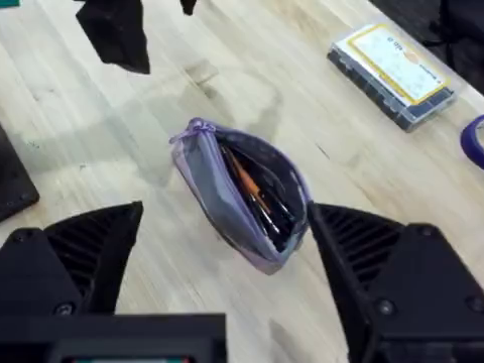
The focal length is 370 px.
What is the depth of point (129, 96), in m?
0.588
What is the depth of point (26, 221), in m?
0.488
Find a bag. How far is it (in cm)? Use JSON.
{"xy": [209, 142], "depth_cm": 45.9}
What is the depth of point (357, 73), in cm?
61.5
